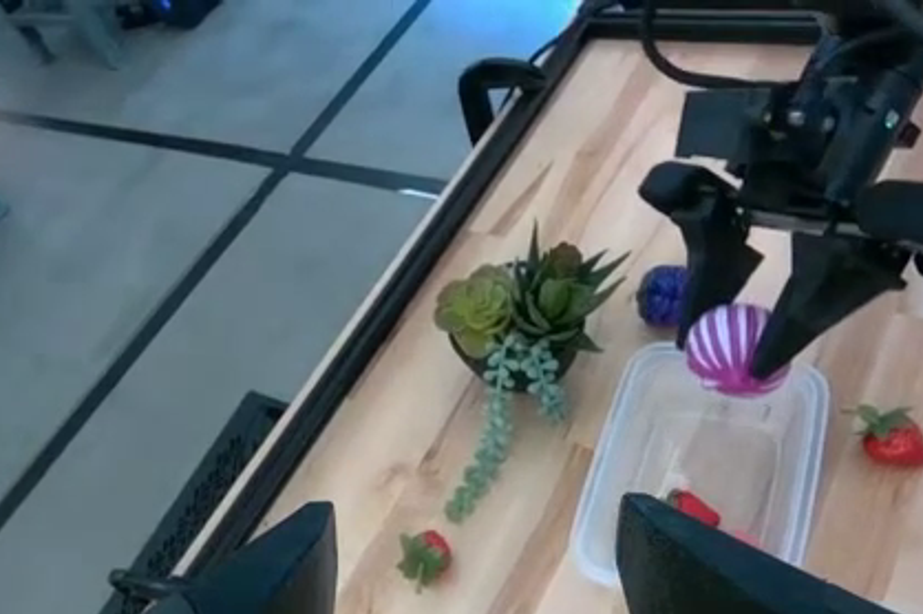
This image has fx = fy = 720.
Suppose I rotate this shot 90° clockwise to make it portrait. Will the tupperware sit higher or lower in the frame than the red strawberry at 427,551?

lower

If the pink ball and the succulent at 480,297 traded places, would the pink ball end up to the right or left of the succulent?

left

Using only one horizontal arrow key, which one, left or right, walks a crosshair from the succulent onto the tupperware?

right

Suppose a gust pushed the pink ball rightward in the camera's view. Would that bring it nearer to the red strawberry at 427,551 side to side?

no

